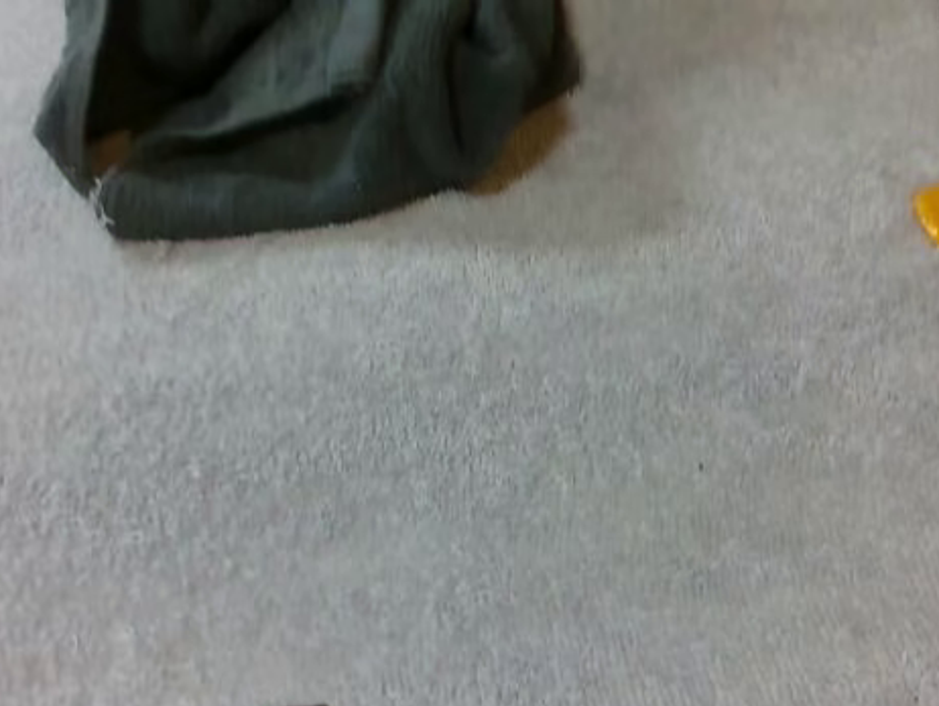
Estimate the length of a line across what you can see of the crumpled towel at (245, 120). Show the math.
Real span ≈ 16.6 cm
Endpoints: (37, 120), (519, 120)
Span in the image = 519 - 37 = 482 px
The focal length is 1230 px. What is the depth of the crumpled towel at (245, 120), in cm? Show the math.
Depth = focal length · real span / span in the image = 1230 · 16.6 / 482 = 42.4 cm
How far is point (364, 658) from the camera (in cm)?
32.2
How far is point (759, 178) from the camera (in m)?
0.41
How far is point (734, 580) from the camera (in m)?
0.32
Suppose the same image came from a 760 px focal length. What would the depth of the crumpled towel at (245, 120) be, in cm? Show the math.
Depth = focal length · real span / span in the image = 760 · 16.6 / 482 = 26.2 cm
